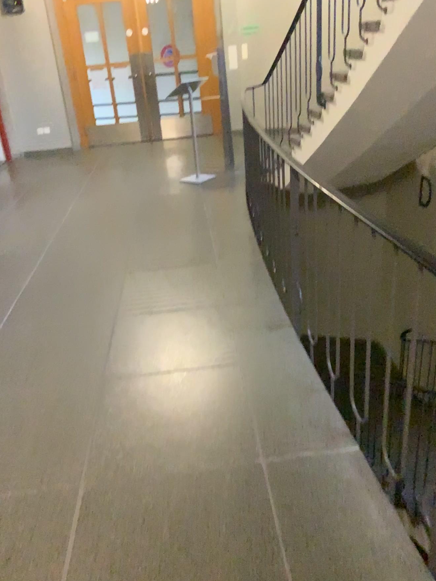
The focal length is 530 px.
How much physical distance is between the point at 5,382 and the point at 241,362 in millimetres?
1185

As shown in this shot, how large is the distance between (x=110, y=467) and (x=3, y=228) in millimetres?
3480

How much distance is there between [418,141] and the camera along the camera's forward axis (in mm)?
4532

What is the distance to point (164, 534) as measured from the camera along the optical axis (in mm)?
1750

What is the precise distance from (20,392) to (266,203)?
2.02 metres

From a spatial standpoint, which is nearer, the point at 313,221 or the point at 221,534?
the point at 221,534

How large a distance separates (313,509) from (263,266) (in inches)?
83.9

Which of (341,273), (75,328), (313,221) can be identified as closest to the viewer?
(341,273)

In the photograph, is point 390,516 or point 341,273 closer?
point 390,516

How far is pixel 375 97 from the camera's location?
3.69 meters

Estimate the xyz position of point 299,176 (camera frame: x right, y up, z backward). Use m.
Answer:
(0.37, 0.53, -2.44)

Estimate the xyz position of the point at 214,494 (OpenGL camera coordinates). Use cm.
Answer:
(-1, -73, -189)

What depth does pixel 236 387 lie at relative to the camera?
2440mm

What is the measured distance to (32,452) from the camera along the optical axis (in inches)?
84.8

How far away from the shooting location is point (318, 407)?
227 centimetres

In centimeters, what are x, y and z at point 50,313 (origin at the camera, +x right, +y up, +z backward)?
(-104, -14, -326)

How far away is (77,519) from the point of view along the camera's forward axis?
6.00 ft

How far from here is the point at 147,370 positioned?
2.62 m

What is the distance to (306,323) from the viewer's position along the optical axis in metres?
2.50

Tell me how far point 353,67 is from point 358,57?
0.10 meters

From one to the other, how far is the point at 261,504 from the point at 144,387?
875 millimetres

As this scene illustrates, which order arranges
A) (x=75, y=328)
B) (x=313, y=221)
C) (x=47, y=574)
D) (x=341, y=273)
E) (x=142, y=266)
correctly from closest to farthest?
(x=47, y=574), (x=341, y=273), (x=313, y=221), (x=75, y=328), (x=142, y=266)

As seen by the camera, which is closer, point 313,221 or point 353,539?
point 353,539
